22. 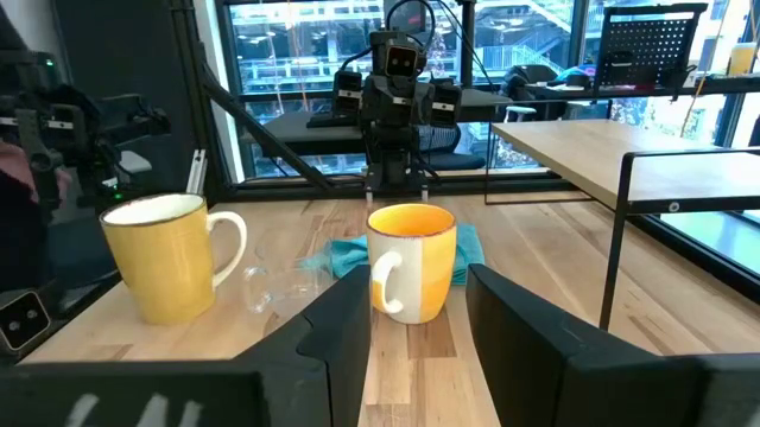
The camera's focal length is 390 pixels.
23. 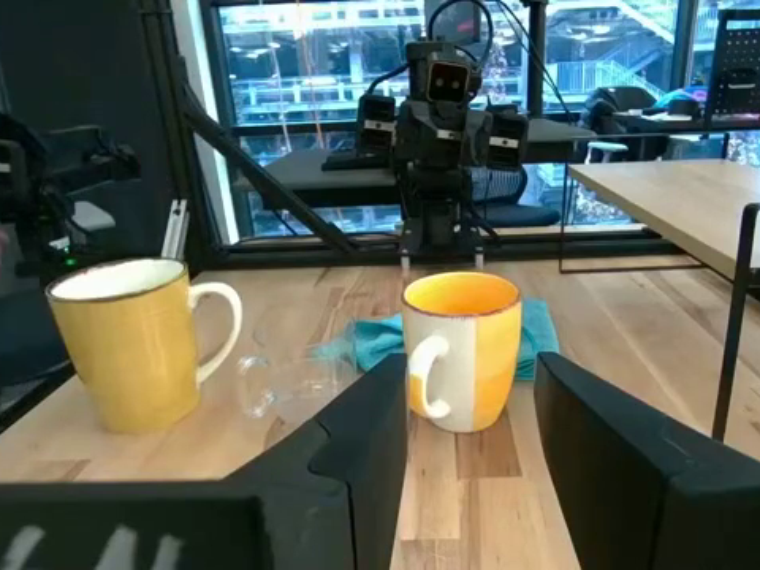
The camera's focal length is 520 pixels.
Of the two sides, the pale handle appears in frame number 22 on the left.
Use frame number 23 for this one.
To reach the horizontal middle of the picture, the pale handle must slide right.
